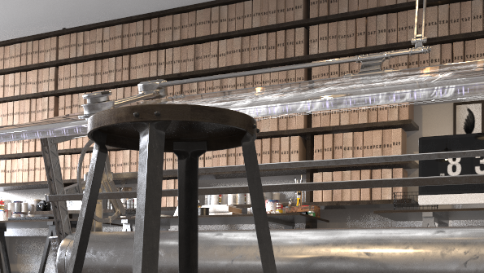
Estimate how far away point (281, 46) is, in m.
5.51
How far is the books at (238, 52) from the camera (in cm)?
571.9
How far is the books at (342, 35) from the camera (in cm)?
531.2
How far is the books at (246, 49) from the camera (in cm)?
569.0
